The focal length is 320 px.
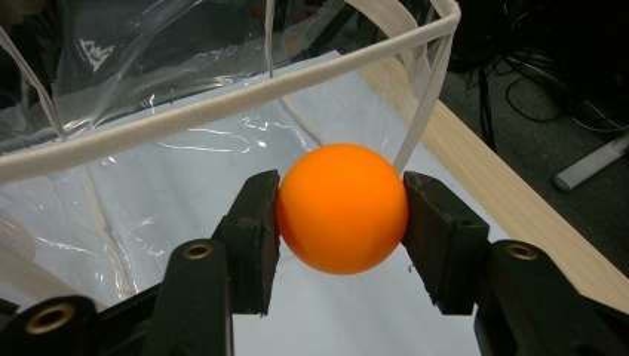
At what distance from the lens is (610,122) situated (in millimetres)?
1388

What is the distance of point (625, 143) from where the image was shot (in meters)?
1.292

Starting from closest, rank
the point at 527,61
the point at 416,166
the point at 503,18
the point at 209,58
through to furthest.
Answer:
the point at 209,58, the point at 416,166, the point at 503,18, the point at 527,61

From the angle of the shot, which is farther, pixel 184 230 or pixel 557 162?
pixel 557 162

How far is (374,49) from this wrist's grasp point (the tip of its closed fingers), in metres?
0.074

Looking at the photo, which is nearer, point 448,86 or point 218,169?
point 218,169

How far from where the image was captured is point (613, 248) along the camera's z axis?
108.9 cm

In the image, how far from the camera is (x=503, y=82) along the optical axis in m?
1.493

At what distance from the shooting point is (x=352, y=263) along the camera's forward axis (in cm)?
8.3

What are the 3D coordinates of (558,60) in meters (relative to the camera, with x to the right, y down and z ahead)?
(1.175, -0.564, 1.537)

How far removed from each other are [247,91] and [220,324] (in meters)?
0.093

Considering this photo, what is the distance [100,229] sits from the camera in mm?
299

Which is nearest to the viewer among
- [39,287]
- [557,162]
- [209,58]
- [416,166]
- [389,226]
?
[389,226]

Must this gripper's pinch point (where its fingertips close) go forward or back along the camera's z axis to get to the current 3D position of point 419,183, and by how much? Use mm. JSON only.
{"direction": "back", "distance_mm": 23}

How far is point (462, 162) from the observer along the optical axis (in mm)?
413

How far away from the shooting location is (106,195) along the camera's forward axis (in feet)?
1.044

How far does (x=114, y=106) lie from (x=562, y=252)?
0.506 m

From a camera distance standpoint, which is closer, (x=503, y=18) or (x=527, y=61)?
(x=503, y=18)

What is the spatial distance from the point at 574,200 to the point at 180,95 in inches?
54.46

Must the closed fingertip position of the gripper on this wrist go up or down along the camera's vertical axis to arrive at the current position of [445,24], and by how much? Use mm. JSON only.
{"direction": "up", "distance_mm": 86}

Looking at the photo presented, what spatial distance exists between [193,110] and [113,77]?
22.4 cm

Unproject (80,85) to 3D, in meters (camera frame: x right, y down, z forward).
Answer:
(-0.199, -0.079, 0.273)

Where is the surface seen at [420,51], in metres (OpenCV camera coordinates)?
(0.071, -0.085, 0.215)

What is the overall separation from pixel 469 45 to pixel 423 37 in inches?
58.47

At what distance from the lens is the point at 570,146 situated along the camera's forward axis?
4.330 feet

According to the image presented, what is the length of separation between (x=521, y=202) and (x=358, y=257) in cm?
39.1

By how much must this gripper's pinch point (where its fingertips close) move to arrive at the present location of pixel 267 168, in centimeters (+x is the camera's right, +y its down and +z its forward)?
(-5.9, -1.6, 24.1)
